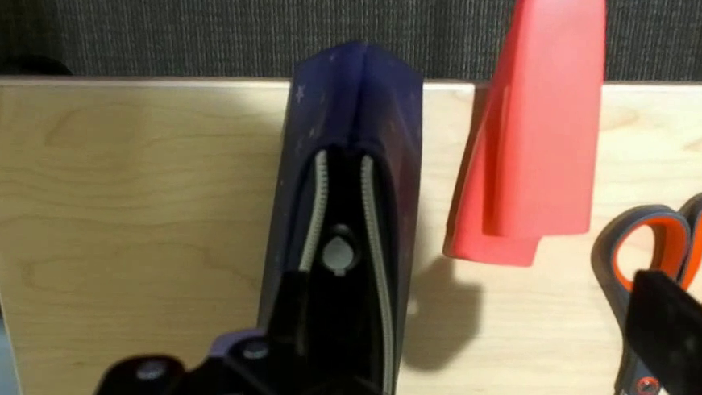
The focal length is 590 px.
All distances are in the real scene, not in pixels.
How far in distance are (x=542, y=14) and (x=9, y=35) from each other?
3.468ft

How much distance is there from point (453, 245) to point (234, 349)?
0.594ft

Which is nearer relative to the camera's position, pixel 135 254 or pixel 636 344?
pixel 636 344

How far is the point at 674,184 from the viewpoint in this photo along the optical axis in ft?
0.926

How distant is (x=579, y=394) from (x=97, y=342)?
26.3 cm

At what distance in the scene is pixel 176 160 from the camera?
286mm

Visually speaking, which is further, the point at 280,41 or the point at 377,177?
the point at 280,41

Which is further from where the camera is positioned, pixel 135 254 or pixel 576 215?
pixel 135 254

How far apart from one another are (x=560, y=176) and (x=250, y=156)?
141mm

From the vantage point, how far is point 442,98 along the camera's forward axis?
275mm

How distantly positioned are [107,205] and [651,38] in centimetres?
92.7

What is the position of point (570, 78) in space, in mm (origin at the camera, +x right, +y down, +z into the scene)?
(89, -48, 241)

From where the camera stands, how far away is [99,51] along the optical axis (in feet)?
3.406

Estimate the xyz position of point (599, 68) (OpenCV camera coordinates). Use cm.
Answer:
(10.0, -5.1, 23.9)

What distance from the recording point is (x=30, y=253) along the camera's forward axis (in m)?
0.303

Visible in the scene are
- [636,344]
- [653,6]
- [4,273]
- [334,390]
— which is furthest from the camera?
[653,6]

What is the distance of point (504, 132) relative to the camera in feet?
0.819

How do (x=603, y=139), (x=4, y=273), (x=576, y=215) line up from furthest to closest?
(x=4, y=273) → (x=603, y=139) → (x=576, y=215)

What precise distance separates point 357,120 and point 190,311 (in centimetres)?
18.0

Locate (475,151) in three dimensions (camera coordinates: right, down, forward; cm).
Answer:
(5.6, -2.1, 26.8)

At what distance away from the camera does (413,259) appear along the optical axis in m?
0.297

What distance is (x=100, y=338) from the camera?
12.43 inches

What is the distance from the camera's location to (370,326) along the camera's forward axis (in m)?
0.166
